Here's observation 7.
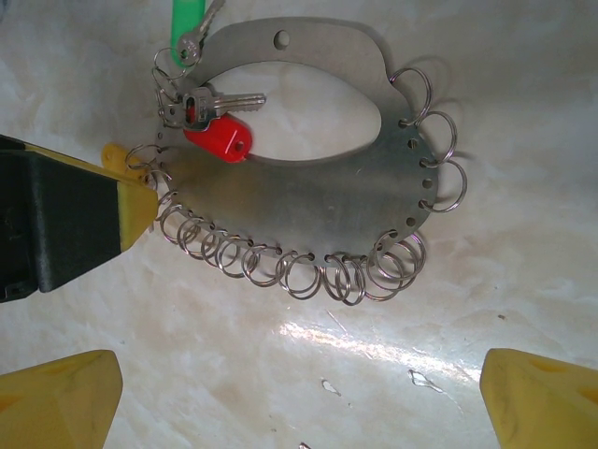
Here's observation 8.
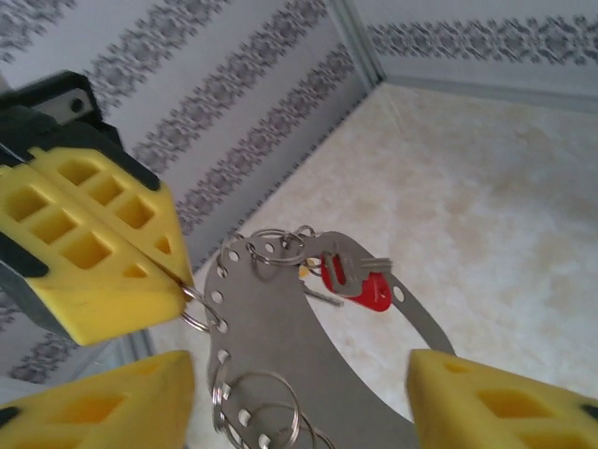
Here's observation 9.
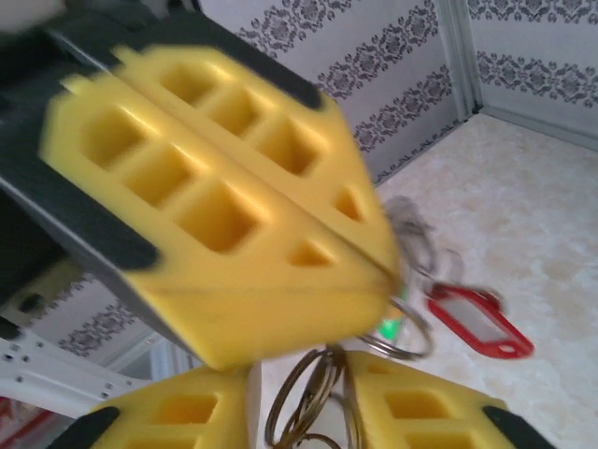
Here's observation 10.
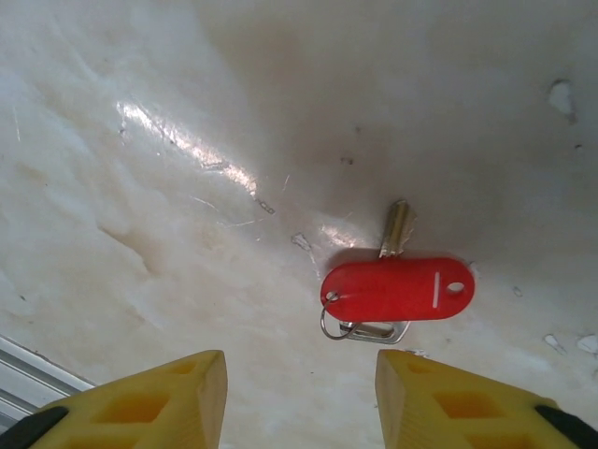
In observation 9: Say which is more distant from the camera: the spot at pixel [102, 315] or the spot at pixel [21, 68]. Between the spot at pixel [102, 315] and the spot at pixel [21, 68], the more distant from the lens is the spot at pixel [102, 315].
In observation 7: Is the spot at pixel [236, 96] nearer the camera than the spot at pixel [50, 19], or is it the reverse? Between the spot at pixel [236, 96] and the spot at pixel [50, 19], the one closer to the camera is the spot at pixel [236, 96].
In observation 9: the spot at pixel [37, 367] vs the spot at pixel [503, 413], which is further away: In terms of distance to the camera, between the spot at pixel [37, 367] and the spot at pixel [503, 413] the larger belongs to the spot at pixel [37, 367].
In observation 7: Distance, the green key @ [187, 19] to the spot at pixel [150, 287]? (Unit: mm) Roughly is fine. From the green key @ [187, 19] to the spot at pixel [150, 287] it is 176 millimetres.
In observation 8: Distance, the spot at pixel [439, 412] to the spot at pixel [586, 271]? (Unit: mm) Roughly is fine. Straight-line distance, the spot at pixel [439, 412] to the spot at pixel [586, 271]: 409 millimetres.
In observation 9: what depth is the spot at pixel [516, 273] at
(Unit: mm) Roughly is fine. The spot at pixel [516, 273] is at a depth of 498 millimetres.
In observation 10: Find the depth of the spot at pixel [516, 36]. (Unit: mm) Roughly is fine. The spot at pixel [516, 36] is at a depth of 88 millimetres.
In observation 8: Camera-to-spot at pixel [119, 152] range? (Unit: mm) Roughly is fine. Seen from the camera, the spot at pixel [119, 152] lies at a depth of 128 millimetres.
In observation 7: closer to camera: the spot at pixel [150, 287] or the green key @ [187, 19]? Comparing the spot at pixel [150, 287] and the green key @ [187, 19], the smaller distance from the camera belongs to the green key @ [187, 19].
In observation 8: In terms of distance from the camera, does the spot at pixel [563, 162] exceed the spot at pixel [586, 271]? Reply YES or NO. YES
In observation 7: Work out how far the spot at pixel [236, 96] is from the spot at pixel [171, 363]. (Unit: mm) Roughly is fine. From the spot at pixel [236, 96] to the spot at pixel [171, 363] it is 192 millimetres.
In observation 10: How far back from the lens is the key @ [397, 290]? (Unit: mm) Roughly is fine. The depth of the key @ [397, 290] is 117 millimetres.
